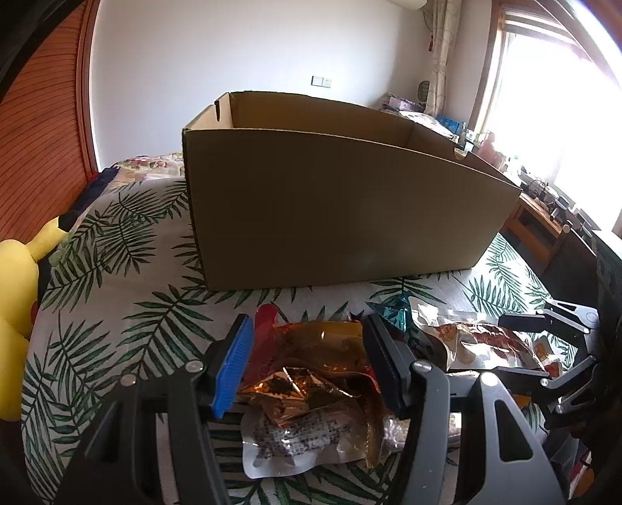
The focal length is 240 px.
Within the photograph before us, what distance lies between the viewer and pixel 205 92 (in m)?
1.355

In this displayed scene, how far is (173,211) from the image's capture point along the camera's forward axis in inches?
9.51

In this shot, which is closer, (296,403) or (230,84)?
(296,403)

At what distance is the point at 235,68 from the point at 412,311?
1949 millimetres

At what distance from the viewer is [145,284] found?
6.47 inches

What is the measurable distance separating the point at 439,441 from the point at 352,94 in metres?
2.234

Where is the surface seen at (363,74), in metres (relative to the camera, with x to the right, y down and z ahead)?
(0.468, -1.587, 1.568)

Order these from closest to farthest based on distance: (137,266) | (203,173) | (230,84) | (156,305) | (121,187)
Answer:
(203,173) < (156,305) < (137,266) < (121,187) < (230,84)

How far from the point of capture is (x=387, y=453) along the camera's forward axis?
90 mm

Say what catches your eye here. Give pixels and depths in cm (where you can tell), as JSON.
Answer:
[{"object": "yellow plush toy", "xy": [15, 295]}, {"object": "silver packet", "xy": [295, 439], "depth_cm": 9.3}, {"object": "cardboard box", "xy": [341, 209], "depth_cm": 14.5}, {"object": "crumpled golden wrapper", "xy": [311, 373], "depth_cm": 10.8}]

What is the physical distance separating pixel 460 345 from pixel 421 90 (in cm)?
247.8

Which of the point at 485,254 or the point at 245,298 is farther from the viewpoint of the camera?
the point at 485,254

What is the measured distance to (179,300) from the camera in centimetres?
16.2

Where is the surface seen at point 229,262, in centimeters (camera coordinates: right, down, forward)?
(-5.4, 0.3, 15.5)

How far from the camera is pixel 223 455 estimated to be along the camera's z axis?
92 mm

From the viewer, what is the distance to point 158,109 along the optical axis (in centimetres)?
129.6

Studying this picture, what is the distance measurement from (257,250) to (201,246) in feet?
0.121

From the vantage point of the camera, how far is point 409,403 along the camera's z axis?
6.2 centimetres
